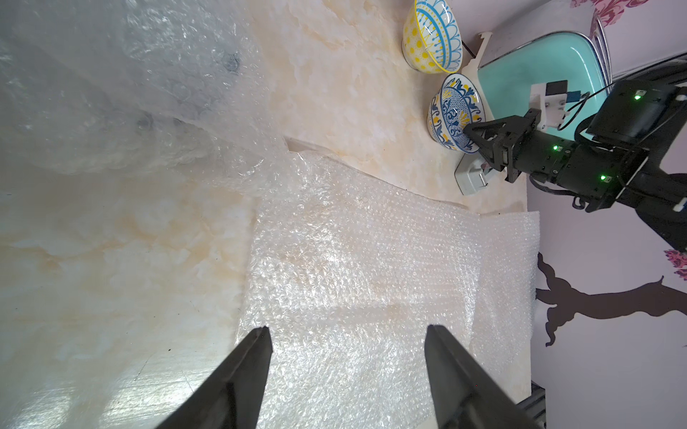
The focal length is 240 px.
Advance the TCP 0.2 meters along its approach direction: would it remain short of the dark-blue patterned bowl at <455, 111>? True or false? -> true
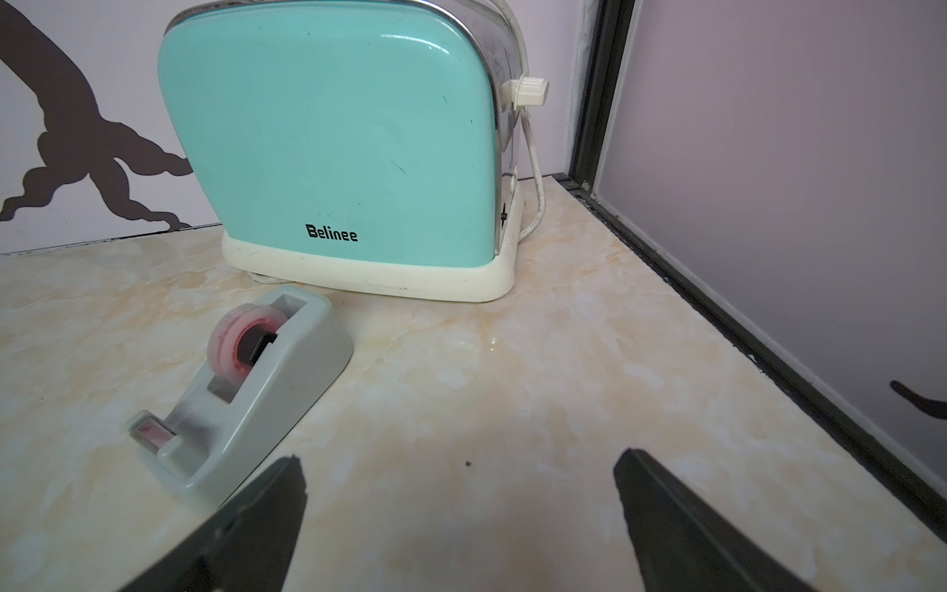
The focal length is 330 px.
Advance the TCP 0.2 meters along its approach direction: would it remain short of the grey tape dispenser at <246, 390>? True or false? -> false
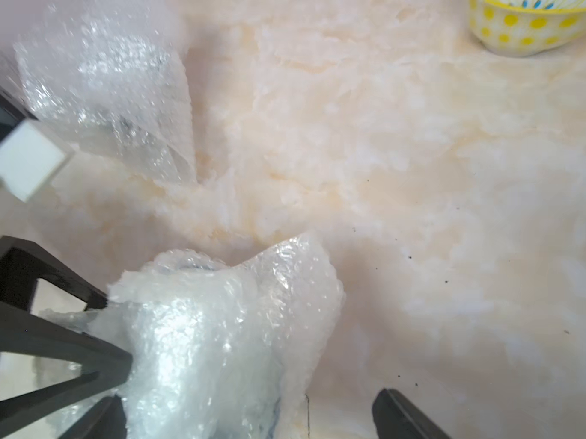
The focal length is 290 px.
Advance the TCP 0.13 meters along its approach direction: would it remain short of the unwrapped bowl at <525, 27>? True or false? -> true
